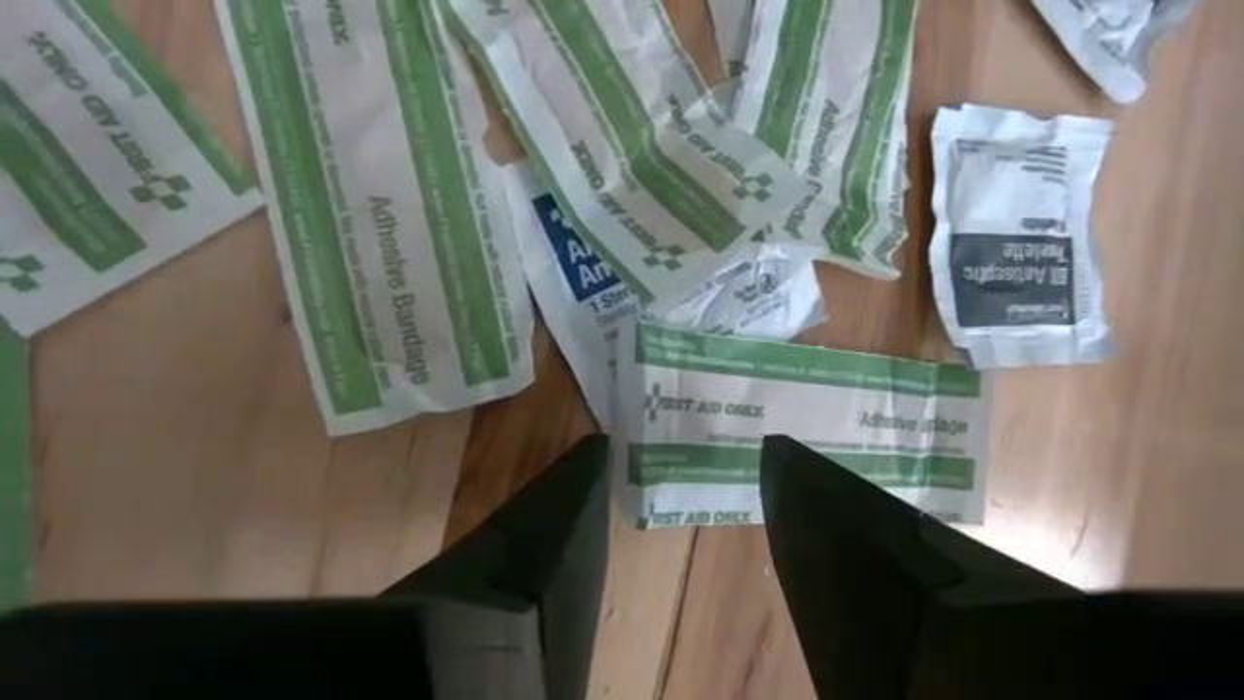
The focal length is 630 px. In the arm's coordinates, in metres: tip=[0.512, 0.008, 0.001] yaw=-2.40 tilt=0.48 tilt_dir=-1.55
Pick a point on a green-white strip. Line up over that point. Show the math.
Green-white strip: at (671, 349)
Spot straight below the gripper: (685, 451)
Gap right in the image ≈ -0.003 m
Gap up in the image ≈ 0.018 m
Image right, in the arm's axes = (cos(yaw), sin(yaw)) = (cos(-2.40), sin(-2.40)) = (-0.737, -0.675)
Image up, in the arm's axes = (-sin(yaw), cos(yaw)) = (0.675, -0.737)
Move = gap right × image right + gap up × image up = -0.003 × (-0.737, -0.675) + 0.018 × (0.675, -0.737) = (0.014, -0.011) m
Goal = tip + move = (0.512, 0.008) + (0.014, -0.011) = (0.526, -0.003) m
Length of the move = √(0.014² + (-0.011)²) = 0.018 m
Lined up already (within 0.02 m)? 0.018 < 0.02, so yes
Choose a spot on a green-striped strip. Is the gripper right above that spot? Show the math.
Green-striped strip: at (265, 41)
Spot straight below the gripper: (685, 451)
Gap right in the image ≈ -0.065 m
Gap up in the image ≈ 0.061 m
Image right, in the arm's axes = (cos(yaw), sin(yaw)) = (cos(-2.40), sin(-2.40)) = (-0.737, -0.675)
Image up, in the arm's axes = (-sin(yaw), cos(yaw)) = (0.675, -0.737)
Move = gap right × image right + gap up × image up = -0.065 × (-0.737, -0.675) + 0.061 × (0.675, -0.737) = (0.089, -0.001) m
Goal = tip + move = (0.512, 0.008) + (0.089, -0.001) = (0.601, 0.007) m
Length of the move = √(0.089² + (-0.001)²) = 0.089 m
Lined up (within 0.02 m)? 0.089 ≥ 0.02, so no
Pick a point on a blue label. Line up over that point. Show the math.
Blue label: at (589, 275)
Spot straight below the gripper: (685, 451)
Gap right in the image ≈ -0.018 m
Gap up in the image ≈ 0.030 m
Image right, in the arm's axes = (cos(yaw), sin(yaw)) = (cos(-2.40), sin(-2.40)) = (-0.737, -0.675)
Image up, in the arm's axes = (-sin(yaw), cos(yaw)) = (0.675, -0.737)
Move = gap right × image right + gap up × image up = -0.018 × (-0.737, -0.675) + 0.030 × (0.675, -0.737) = (0.034, -0.010) m
Goal = tip + move = (0.512, 0.008) + (0.034, -0.010) = (0.546, -0.002) m
Length of the move = √(0.034² + (-0.010)²) = 0.035 m
Lined up already (within 0.02 m)? 0.035 ≥ 0.02, so no
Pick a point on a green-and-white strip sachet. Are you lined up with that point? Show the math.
Green-and-white strip sachet: at (360, 94)
Spot straight below the gripper: (685, 451)
Gap right in the image ≈ -0.053 m
Gap up in the image ≈ 0.055 m
Image right, in the arm's axes = (cos(yaw), sin(yaw)) = (cos(-2.40), sin(-2.40)) = (-0.737, -0.675)
Image up, in the arm's axes = (-sin(yaw), cos(yaw)) = (0.675, -0.737)
Move = gap right × image right + gap up × image up = -0.053 × (-0.737, -0.675) + 0.055 × (0.675, -0.737) = (0.076, -0.005) m
Goal = tip + move = (0.512, 0.008) + (0.076, -0.005) = (0.588, 0.003) m
Length of the move = √(0.076² + (-0.005)²) = 0.076 m
Lined up (within 0.02 m)? 0.076 ≥ 0.02, so no
